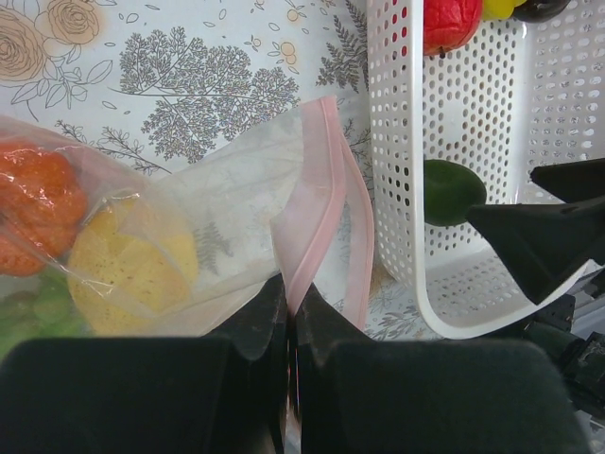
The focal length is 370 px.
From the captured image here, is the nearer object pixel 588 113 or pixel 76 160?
pixel 76 160

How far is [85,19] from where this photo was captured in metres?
0.225

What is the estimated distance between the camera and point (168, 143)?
0.861ft

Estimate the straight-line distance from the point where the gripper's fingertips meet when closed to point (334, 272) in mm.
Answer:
206

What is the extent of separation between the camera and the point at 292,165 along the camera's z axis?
0.315 m

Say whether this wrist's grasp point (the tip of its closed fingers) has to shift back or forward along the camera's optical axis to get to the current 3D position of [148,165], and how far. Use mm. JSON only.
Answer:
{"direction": "forward", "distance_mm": 111}

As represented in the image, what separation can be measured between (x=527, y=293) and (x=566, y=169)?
11.7 centimetres

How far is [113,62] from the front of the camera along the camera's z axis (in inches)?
9.32

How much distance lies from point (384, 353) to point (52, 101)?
10.57 inches

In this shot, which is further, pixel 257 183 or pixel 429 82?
pixel 429 82

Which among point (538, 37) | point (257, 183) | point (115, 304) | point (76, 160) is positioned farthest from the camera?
point (538, 37)

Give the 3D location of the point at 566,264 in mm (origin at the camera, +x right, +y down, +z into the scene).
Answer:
(159, 20, 215)

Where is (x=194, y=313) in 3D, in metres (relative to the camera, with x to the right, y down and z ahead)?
(-0.085, 0.070, 0.311)

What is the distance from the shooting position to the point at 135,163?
10.11 inches

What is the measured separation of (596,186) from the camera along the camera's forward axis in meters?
0.274

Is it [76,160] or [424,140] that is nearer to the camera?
[76,160]

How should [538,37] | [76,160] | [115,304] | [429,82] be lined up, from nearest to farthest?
[76,160], [115,304], [429,82], [538,37]

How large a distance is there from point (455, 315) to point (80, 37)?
354 mm

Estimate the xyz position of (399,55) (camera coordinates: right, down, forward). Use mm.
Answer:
(69, -116, 245)

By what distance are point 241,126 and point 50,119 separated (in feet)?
0.408

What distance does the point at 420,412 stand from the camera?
0.029 metres

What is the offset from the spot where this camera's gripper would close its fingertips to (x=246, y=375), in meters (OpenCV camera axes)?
(-0.004, -0.001, -0.106)

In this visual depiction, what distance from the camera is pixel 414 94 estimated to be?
0.766ft

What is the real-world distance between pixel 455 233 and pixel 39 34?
0.391 metres

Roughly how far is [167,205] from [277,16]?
162mm

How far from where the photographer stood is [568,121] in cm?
36.2

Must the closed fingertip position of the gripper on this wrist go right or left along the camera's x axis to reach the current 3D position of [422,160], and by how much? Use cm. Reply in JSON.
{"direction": "right", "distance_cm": 8.7}
